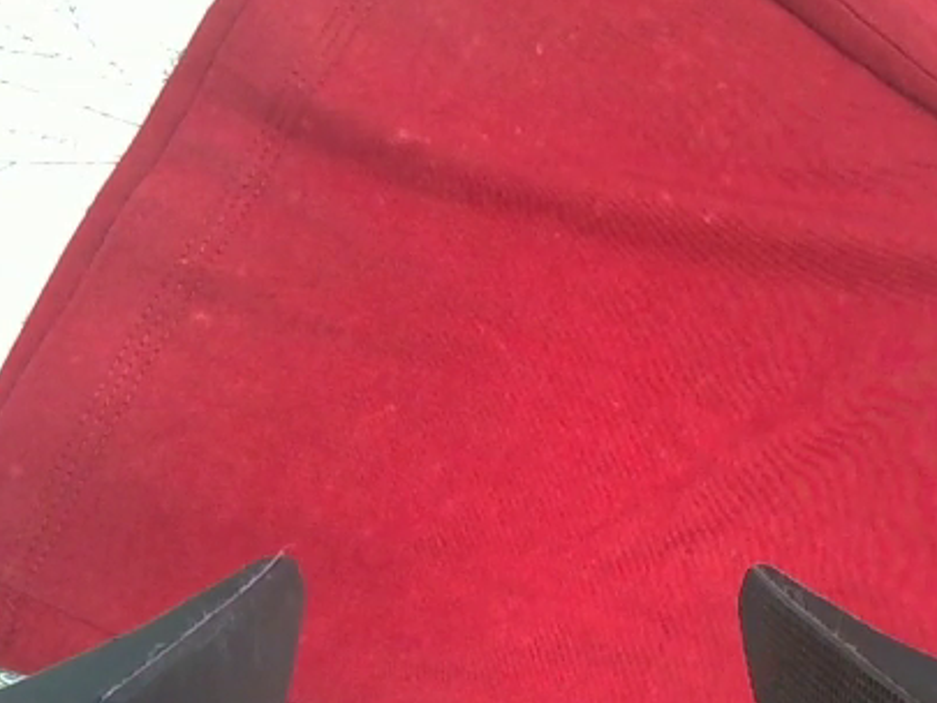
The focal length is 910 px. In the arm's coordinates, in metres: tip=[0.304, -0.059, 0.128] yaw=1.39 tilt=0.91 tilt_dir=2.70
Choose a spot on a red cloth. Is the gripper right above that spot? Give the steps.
Red cloth: at (542, 271)
Going straight down, the gripper lands at: (394, 535)
Offset right in the image ≈ 0.042 m
Offset up in the image ≈ 0.076 m
Image right, in the arm's axes = (cos(yaw), sin(yaw)) = (cos(1.39), sin(1.39)) = (0.180, 0.984)
Image up, in the arm's axes = (-sin(yaw), cos(yaw)) = (-0.984, 0.180)
Move = offset right · image right + offset up · image up = 0.042 · (0.180, 0.984) + 0.076 · (-0.984, 0.180) = (-0.067, 0.055) m
Goal = tip + move = (0.304, -0.059) + (-0.067, 0.055) = (0.237, -0.004) m
Length of the move = √((-0.067)² + 0.055²) = 0.087 m
Lined up (within 0.02 m)? 0.087 ≥ 0.02, so no
